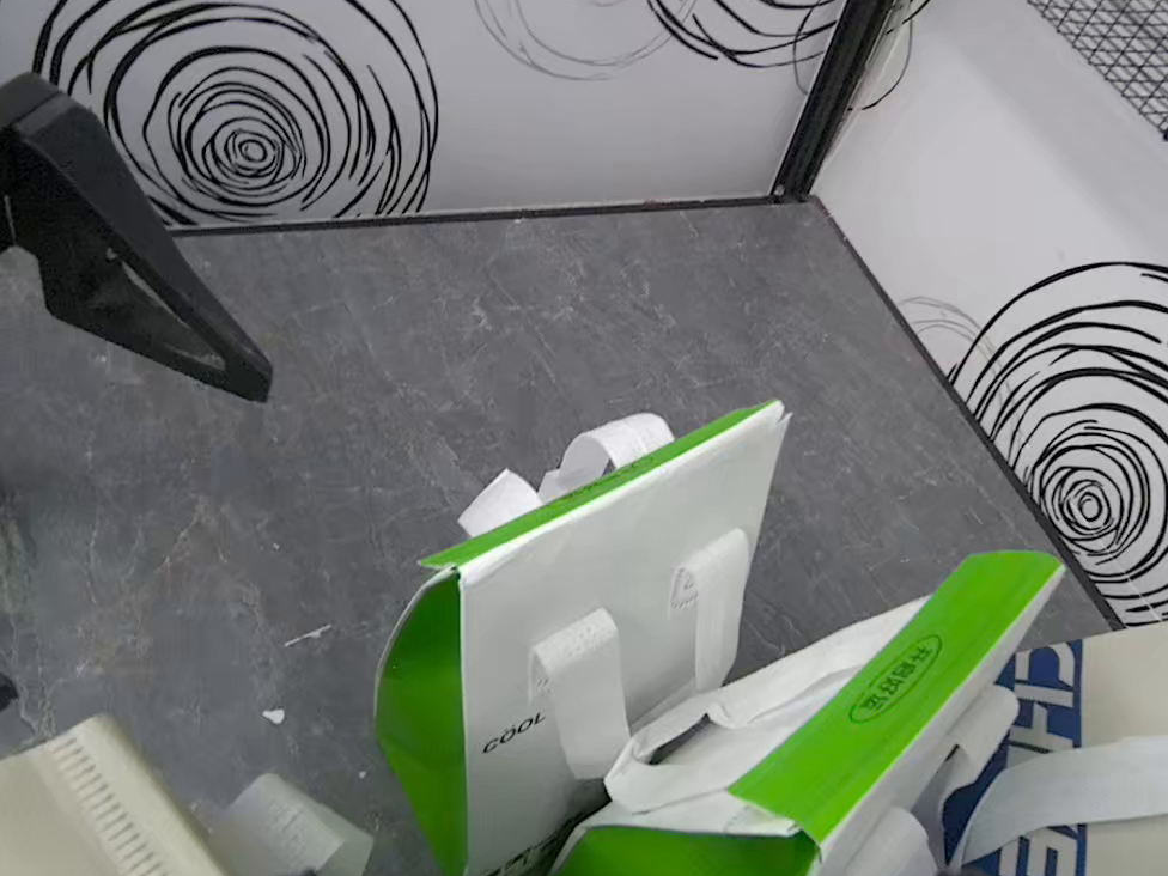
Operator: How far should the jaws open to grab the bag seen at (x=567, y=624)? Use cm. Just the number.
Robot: 10
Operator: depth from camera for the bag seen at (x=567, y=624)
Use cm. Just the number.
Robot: 24
